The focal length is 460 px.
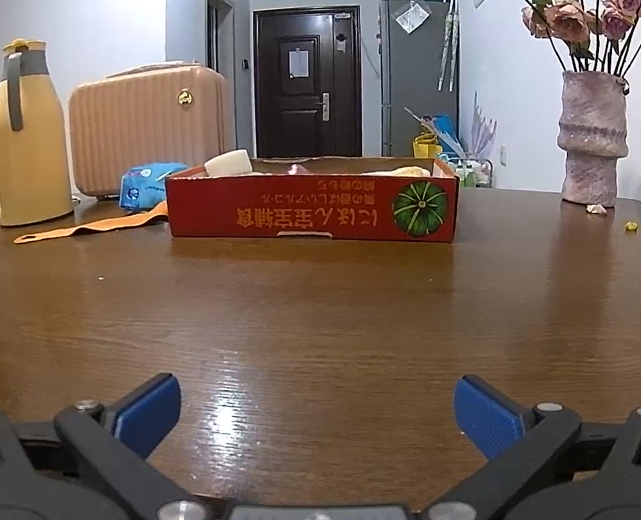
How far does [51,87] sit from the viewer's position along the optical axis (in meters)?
0.617

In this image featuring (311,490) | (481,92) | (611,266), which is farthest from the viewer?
(481,92)

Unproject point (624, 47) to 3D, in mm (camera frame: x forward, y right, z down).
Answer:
(582, 506, -359)

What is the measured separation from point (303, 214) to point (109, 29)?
295.4 cm

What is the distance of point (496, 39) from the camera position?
6.315 feet

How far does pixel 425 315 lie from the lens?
0.977 feet

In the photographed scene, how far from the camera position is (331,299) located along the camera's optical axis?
0.329m

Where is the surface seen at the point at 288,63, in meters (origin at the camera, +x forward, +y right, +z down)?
(4.573, -0.337, -2.095)

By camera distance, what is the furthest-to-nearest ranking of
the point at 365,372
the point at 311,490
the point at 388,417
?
the point at 365,372 > the point at 388,417 > the point at 311,490

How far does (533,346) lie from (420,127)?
9.869 feet

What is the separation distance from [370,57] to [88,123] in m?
4.289

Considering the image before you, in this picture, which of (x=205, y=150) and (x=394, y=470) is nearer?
(x=394, y=470)

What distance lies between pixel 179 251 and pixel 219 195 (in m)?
0.077

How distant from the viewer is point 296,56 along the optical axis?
454.7 cm

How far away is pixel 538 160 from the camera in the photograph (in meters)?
1.506

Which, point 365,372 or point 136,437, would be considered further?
point 365,372

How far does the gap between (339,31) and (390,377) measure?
487.4 cm

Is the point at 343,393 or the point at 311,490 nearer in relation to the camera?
the point at 311,490

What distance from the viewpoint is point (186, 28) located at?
292.6cm

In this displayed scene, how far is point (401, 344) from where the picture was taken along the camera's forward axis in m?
0.261

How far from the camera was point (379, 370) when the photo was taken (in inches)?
9.20

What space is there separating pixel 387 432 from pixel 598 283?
0.885 feet

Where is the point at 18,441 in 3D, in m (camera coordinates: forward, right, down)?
(0.066, -0.056, 0.033)
